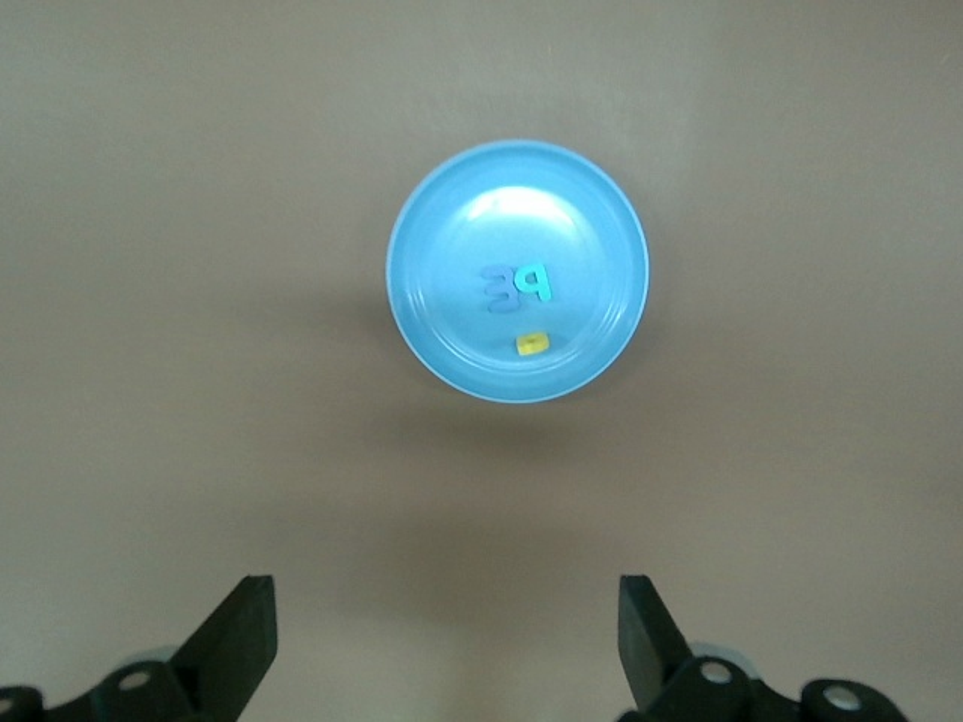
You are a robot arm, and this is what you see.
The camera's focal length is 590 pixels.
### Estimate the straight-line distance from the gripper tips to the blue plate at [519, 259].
32.8 centimetres.

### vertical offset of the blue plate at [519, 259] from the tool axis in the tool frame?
12.0 centimetres up.

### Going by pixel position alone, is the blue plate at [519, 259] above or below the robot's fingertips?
Above.

